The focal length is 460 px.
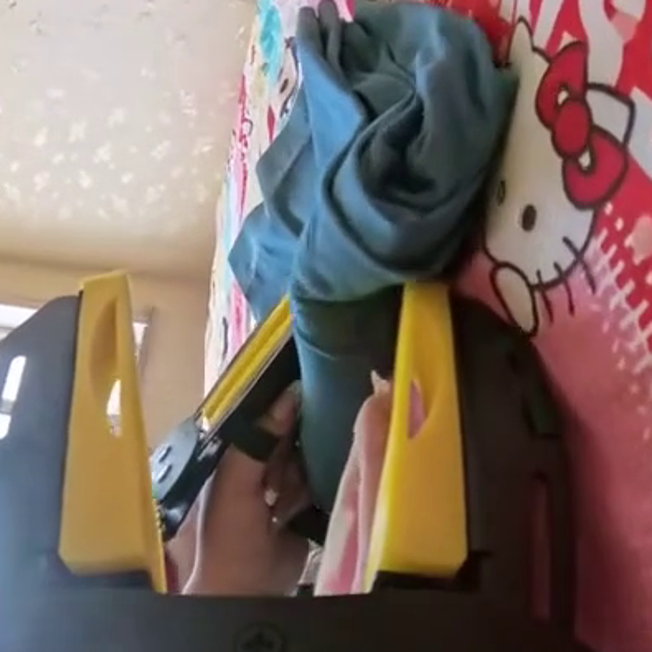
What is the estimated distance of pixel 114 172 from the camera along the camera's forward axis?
1563mm

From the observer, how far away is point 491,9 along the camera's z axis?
0.12m

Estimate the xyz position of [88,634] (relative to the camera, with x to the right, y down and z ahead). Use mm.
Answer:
(-27, 37, 43)

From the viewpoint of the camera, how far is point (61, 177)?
153.9cm

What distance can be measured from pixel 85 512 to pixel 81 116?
171.5 centimetres

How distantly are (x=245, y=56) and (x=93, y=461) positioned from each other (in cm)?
152.5

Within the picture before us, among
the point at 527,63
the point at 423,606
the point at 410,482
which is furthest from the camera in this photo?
the point at 527,63

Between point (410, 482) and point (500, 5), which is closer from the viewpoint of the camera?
point (410, 482)

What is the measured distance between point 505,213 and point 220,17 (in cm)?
145.7

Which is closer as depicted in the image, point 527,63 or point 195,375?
point 527,63

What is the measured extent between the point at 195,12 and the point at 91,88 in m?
0.45

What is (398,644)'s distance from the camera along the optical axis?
0.05 metres

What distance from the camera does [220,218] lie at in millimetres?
1601

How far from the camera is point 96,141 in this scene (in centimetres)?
145.3

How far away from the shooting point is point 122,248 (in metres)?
1.84

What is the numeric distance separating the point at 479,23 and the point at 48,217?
1984mm

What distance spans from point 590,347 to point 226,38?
59.44 inches

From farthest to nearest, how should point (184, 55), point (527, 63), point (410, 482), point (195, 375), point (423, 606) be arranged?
1. point (195, 375)
2. point (184, 55)
3. point (527, 63)
4. point (410, 482)
5. point (423, 606)

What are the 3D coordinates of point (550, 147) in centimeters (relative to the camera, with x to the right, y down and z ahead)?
(5.0, -3.8, 9.2)

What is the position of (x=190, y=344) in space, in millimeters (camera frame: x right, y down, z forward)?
(-544, 77, 1817)

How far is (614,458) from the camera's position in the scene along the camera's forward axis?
72 millimetres

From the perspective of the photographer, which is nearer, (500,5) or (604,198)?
(604,198)

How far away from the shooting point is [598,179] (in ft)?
0.26
